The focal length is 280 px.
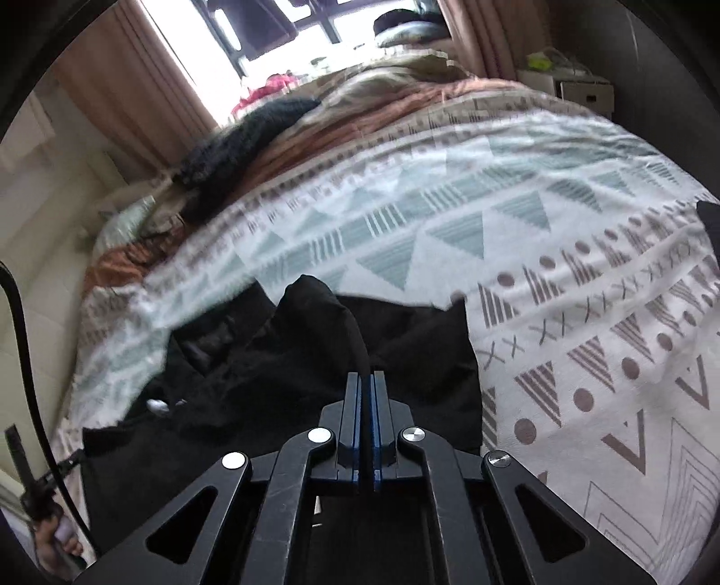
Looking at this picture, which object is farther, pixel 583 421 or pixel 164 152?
pixel 164 152

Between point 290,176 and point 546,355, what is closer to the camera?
point 546,355

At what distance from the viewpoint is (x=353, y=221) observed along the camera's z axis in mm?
352

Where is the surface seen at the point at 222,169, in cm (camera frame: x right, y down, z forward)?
(-37.0, -36.6, 58.8)

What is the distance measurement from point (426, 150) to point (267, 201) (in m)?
0.327

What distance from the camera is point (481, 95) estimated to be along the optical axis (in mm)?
442

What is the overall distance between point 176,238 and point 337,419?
2.654 feet

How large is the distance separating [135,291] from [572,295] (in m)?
0.938

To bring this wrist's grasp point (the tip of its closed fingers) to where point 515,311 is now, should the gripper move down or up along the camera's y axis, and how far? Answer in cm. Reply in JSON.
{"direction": "up", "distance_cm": 3.5}

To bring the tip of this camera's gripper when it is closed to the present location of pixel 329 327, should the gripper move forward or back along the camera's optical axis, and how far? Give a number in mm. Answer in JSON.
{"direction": "forward", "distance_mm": 40}

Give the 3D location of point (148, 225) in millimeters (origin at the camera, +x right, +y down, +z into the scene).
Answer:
(-800, -313, 760)

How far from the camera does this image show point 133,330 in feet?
1.547

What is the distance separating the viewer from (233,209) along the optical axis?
0.537 metres

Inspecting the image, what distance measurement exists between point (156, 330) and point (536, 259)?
598 mm

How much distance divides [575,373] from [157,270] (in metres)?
0.874

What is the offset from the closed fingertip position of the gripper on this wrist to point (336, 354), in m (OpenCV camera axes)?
(-0.018, -0.010, 0.034)

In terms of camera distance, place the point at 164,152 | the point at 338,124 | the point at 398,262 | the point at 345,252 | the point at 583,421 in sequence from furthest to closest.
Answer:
1. the point at 164,152
2. the point at 338,124
3. the point at 345,252
4. the point at 398,262
5. the point at 583,421

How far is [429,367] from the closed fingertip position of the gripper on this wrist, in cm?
5.3

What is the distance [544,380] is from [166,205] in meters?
1.186

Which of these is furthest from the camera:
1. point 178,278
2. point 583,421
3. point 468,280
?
point 178,278

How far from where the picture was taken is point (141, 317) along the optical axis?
1.568 ft

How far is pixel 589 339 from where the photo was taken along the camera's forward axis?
0.483 ft

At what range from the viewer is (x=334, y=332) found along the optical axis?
0.549 feet

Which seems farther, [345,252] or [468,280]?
[345,252]

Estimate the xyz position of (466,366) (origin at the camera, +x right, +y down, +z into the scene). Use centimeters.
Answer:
(6.2, 3.5, 16.0)

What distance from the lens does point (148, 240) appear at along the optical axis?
662mm

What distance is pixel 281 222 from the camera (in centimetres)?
43.8
